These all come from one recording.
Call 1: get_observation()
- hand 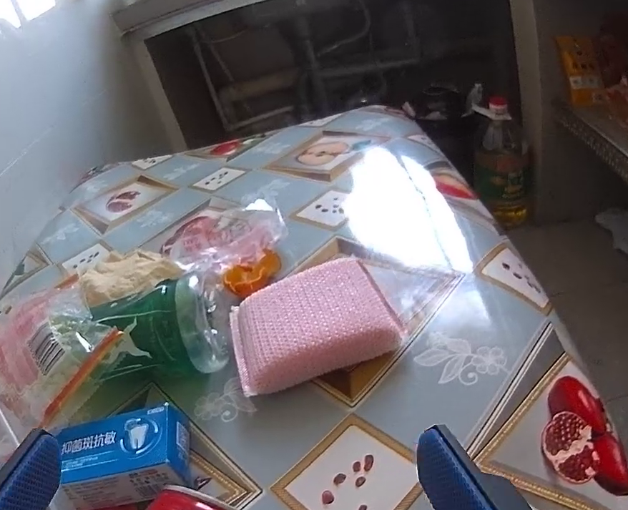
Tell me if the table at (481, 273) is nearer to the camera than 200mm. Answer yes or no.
No
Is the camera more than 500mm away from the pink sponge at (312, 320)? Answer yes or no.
No
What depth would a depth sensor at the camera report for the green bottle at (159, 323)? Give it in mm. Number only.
260
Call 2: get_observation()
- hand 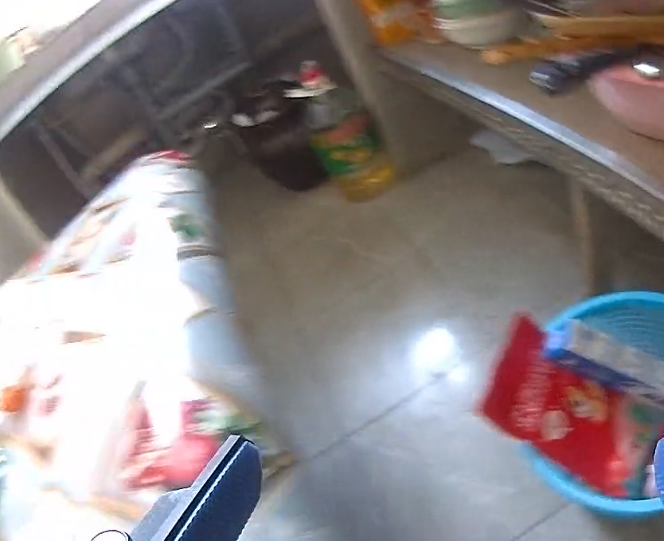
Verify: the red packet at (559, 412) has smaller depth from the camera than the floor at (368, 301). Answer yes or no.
Yes
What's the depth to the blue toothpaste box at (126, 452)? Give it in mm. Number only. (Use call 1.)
214
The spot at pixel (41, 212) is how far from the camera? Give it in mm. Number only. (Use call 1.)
617
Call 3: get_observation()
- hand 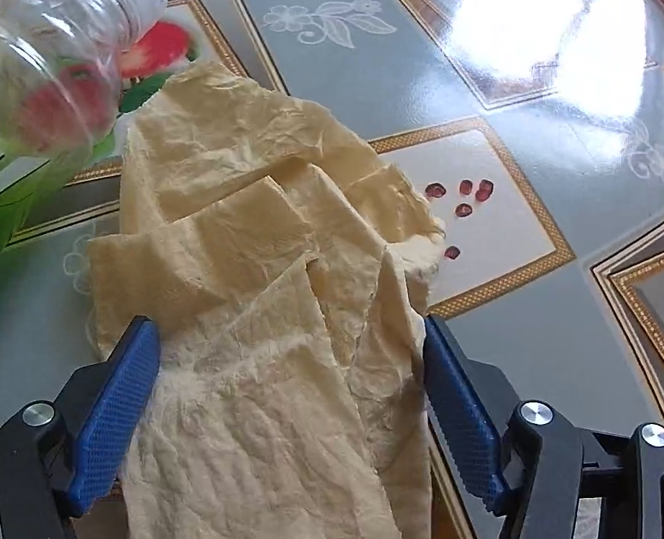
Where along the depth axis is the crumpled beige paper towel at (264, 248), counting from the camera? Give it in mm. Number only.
116
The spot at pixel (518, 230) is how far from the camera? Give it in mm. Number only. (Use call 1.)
1090
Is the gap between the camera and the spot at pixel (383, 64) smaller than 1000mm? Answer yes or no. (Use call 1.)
No
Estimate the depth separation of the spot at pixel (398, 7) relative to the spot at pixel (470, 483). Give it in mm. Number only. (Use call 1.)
1123
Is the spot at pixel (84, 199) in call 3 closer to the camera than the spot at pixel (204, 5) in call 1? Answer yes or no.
Yes
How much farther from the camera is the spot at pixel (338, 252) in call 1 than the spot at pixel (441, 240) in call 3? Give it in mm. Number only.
249
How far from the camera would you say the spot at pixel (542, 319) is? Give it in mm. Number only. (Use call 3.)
131
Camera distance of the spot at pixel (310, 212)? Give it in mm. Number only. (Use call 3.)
119
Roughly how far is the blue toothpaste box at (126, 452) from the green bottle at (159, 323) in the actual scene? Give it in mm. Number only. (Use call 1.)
83
